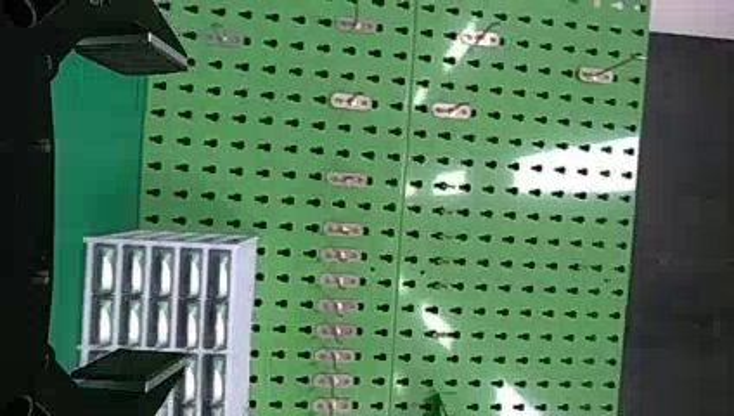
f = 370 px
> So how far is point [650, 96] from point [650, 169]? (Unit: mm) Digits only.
164
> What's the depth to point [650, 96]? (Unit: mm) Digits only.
837
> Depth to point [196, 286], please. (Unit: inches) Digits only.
21.8
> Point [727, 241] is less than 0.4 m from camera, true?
no
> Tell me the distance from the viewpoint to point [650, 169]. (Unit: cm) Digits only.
84.6
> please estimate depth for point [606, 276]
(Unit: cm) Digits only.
78.0
